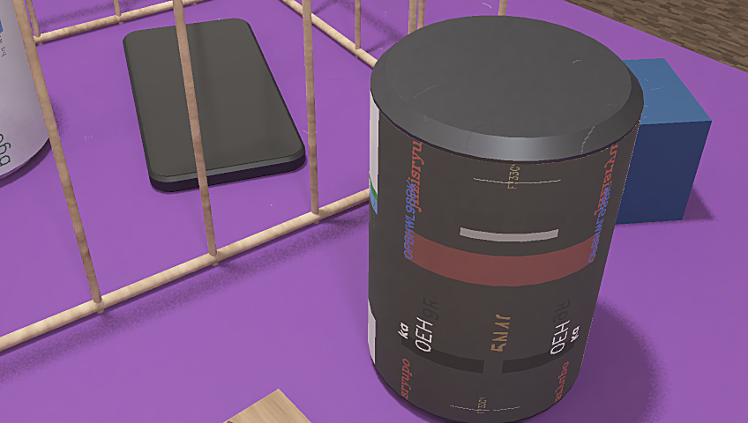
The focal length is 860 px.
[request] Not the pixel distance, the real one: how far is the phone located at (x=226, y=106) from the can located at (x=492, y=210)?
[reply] 221 millimetres
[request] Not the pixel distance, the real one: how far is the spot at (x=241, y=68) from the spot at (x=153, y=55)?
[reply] 48 millimetres
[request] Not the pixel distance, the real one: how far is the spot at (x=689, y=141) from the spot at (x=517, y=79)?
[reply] 133 millimetres
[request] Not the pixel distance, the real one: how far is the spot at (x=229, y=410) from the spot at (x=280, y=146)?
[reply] 139 millimetres
